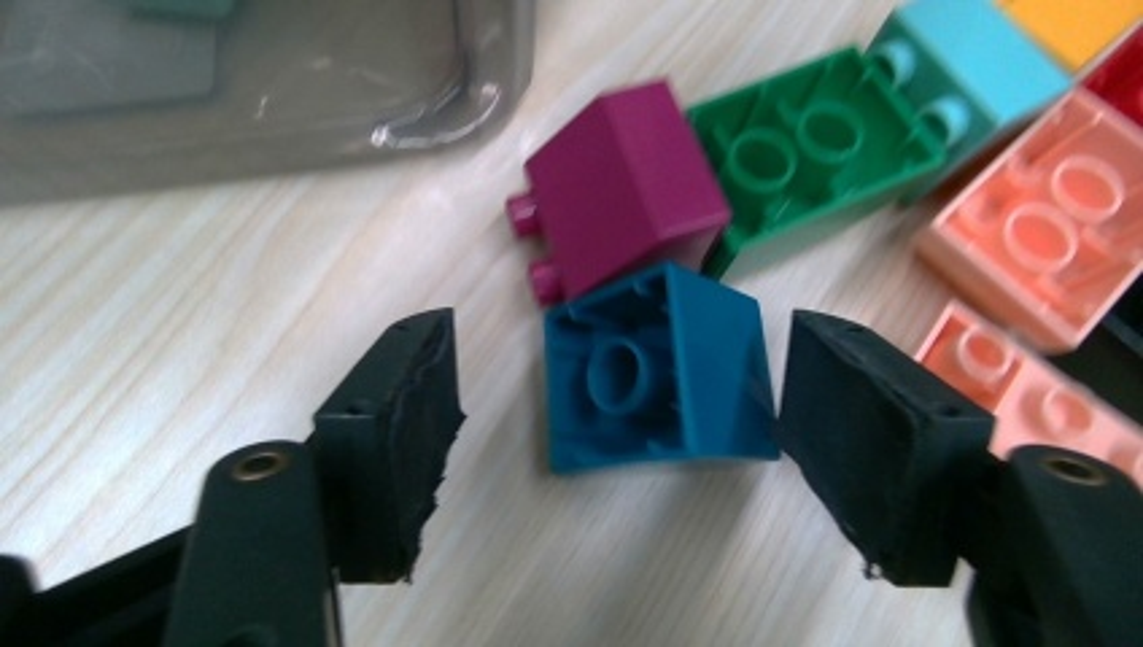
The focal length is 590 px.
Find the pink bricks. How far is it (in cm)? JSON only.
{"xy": [1041, 243], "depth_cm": 11.1}
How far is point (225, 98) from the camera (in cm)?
14.0
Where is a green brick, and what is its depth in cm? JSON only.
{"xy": [812, 149], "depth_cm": 11.5}
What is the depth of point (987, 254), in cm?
11.1
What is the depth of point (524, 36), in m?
0.152
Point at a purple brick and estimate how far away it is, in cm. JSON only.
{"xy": [621, 190], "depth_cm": 10.4}
